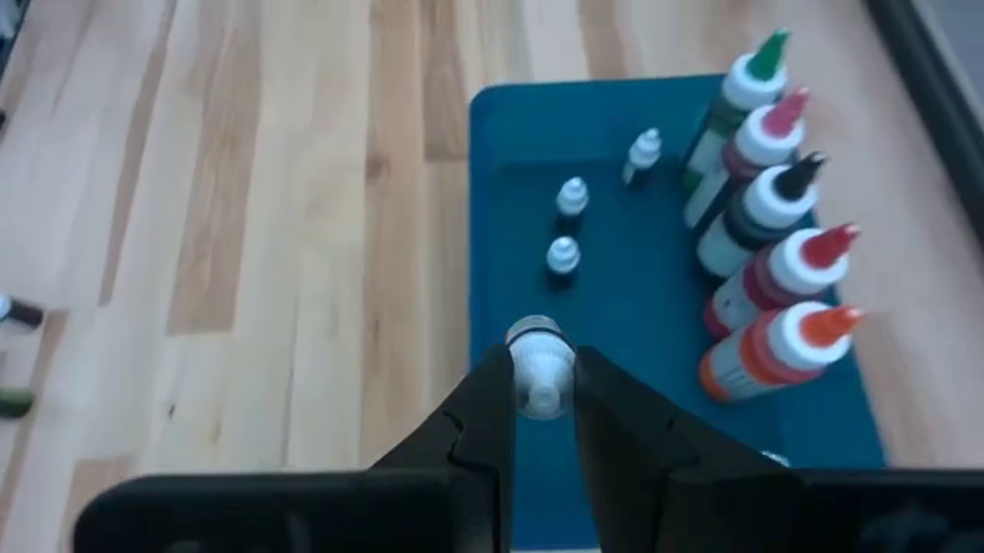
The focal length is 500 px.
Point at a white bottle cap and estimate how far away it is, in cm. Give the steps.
Position in the image: (565, 252)
Opposite edges: (555, 272), (572, 238)
Span in pixels = sqrt((572 - 555)^2 + (272 - 238)^2) = 38 px
Real span ≈ 2.3 cm
Distance = focal length * real span / span in pixels = 500 * 2.3 / 38 = 30.3 cm
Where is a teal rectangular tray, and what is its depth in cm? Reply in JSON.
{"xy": [555, 131], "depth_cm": 33.7}
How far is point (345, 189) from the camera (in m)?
0.364
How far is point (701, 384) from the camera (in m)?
0.298
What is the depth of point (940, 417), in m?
0.284
